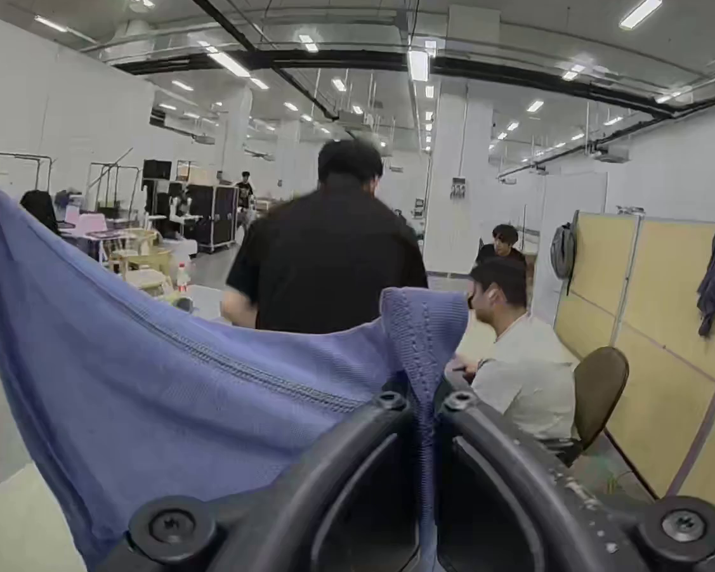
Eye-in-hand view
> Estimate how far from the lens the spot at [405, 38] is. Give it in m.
4.948
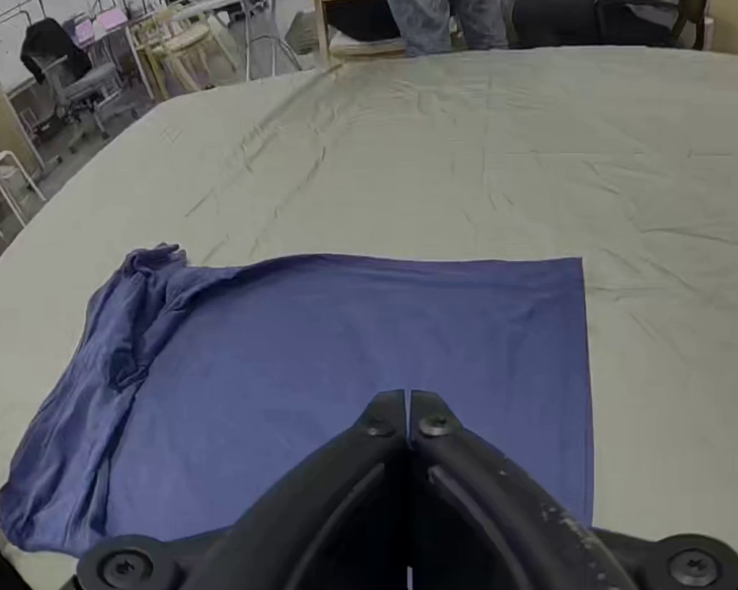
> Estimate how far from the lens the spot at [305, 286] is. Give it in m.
0.437
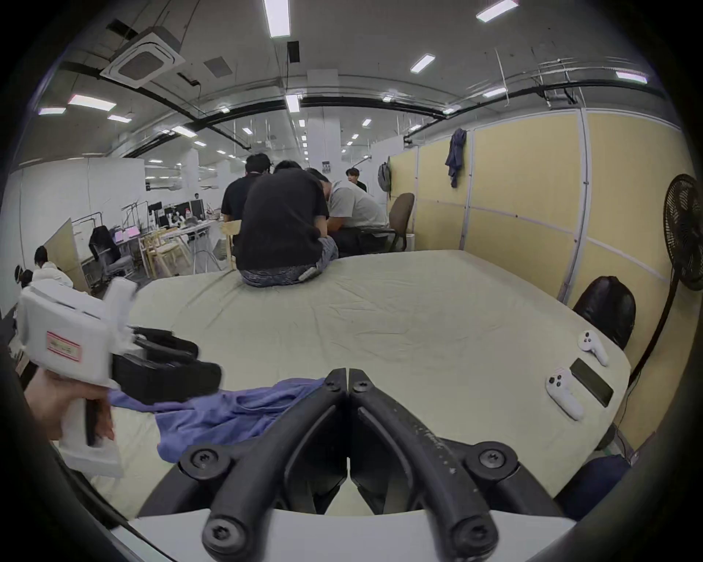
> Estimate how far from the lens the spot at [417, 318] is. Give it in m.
0.558
